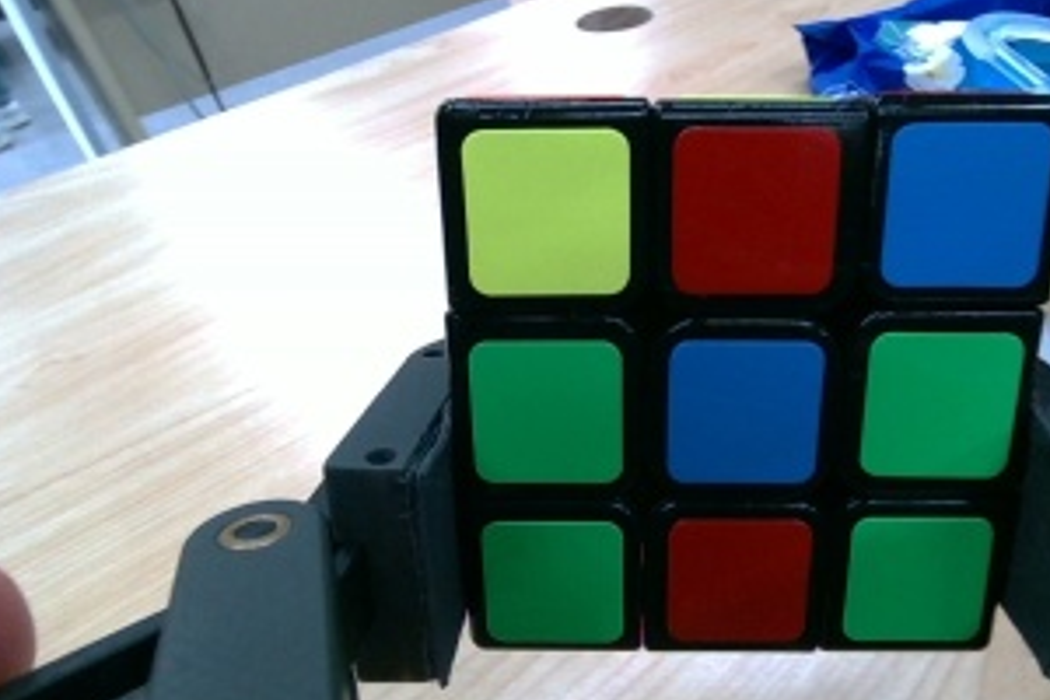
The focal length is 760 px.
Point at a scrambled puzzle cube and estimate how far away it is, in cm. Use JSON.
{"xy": [747, 271], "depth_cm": 7.8}
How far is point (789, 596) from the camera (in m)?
0.087
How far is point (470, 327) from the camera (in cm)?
8.0
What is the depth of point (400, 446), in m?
0.076
